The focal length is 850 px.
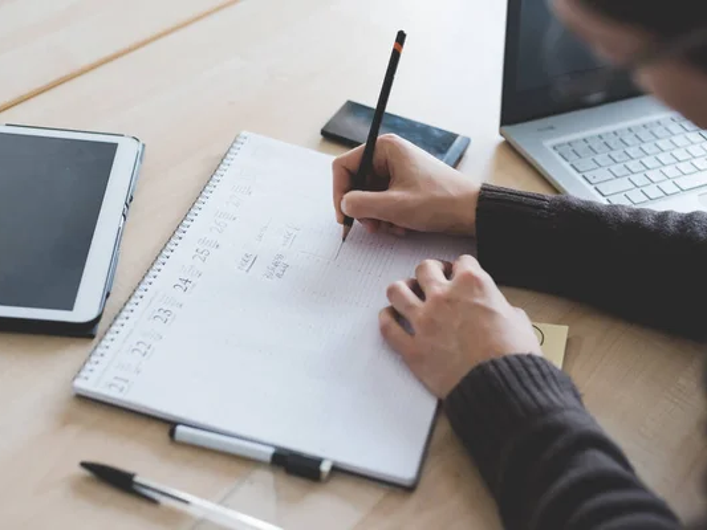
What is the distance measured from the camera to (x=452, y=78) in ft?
3.78

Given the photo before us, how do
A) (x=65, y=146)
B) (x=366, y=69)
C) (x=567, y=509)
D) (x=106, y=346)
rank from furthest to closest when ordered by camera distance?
(x=366, y=69)
(x=65, y=146)
(x=106, y=346)
(x=567, y=509)

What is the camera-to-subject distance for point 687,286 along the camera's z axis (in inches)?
32.3

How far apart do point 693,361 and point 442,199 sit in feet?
0.95

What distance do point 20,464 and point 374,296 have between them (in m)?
0.35

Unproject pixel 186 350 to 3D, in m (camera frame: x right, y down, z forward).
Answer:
(-0.15, 0.08, 0.76)

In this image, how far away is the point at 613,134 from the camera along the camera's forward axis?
40.8 inches

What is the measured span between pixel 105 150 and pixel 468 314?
1.52 ft

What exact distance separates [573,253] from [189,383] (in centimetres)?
40

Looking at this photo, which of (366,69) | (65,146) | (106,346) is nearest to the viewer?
(106,346)

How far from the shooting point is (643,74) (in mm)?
550

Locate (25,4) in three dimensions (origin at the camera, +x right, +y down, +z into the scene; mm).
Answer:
(-470, -374, 1218)

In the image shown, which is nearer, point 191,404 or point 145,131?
point 191,404

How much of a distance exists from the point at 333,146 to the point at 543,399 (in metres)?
0.46

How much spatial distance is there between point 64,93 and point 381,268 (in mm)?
496

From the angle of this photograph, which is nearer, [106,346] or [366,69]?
[106,346]

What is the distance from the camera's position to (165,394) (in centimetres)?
73

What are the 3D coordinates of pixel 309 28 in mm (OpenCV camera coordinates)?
(-63, -339, 1217)

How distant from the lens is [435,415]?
0.73m

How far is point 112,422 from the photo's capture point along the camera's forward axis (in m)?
0.72

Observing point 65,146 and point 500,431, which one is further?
point 65,146

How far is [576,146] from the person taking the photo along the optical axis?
3.33 ft

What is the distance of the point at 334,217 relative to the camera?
0.92 m
